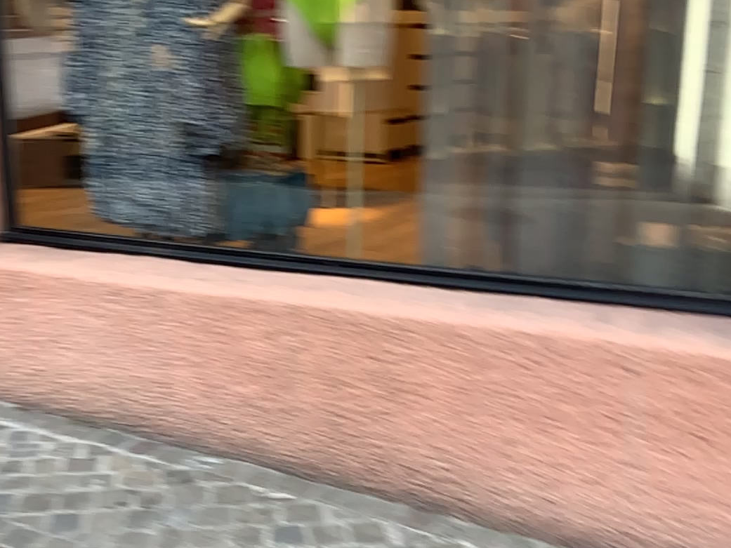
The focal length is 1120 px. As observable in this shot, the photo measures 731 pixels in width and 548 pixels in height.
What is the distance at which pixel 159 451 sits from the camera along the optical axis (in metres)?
3.08

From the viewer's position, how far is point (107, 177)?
3.68 metres

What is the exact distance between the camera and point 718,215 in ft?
9.33

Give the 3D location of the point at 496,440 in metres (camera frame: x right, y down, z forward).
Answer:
(0.32, 0.41, 2.73)

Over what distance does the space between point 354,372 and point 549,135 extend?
0.79 m

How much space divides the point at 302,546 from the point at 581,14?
149 centimetres

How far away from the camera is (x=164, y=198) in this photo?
3556mm

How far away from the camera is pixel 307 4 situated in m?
3.25

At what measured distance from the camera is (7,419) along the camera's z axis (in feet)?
10.7

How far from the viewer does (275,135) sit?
400 centimetres

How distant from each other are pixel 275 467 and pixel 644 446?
976mm

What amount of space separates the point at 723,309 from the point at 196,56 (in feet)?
5.95

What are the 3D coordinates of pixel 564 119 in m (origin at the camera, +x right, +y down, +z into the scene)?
(0.51, -0.39, 2.94)

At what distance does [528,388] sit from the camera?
2672mm

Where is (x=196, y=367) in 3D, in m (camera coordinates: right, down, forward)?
(-0.47, 0.26, 3.05)

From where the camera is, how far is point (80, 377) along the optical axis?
3229 millimetres
